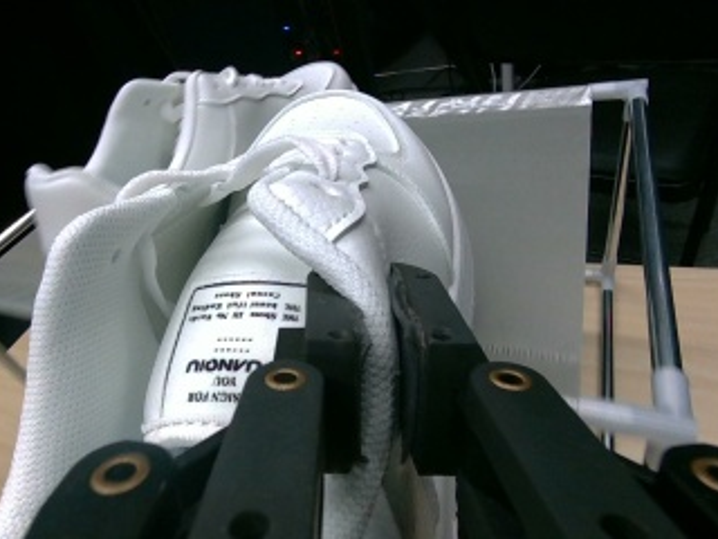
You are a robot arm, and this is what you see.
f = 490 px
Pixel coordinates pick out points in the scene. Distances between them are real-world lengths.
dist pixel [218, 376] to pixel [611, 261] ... 44.1 centimetres
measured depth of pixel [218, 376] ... 9.2 centimetres
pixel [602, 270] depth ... 47.0 centimetres
